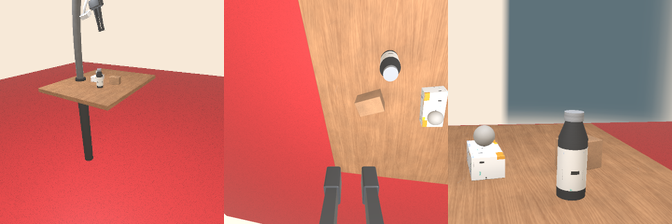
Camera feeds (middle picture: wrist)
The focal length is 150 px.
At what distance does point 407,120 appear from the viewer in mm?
482

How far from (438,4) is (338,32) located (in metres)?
0.237

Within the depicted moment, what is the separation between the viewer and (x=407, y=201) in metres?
2.126

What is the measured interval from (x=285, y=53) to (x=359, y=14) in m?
1.205

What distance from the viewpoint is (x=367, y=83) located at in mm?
453

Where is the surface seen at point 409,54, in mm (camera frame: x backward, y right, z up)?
(-379, 194, 151)

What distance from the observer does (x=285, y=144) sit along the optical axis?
2138mm

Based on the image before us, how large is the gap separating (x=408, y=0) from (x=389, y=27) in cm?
6.3

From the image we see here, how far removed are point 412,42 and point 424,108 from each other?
7.11 inches

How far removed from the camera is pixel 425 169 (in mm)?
573

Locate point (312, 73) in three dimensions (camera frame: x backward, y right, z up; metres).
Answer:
(-1.448, -0.226, 0.363)

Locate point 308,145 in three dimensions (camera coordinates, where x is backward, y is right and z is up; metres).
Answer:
(-2.034, -0.366, -0.453)

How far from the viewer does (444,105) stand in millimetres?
381

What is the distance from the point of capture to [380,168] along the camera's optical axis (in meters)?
0.642

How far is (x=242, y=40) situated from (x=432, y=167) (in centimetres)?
178.3

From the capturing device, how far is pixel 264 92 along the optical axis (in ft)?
5.684

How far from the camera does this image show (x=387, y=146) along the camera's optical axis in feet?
1.855
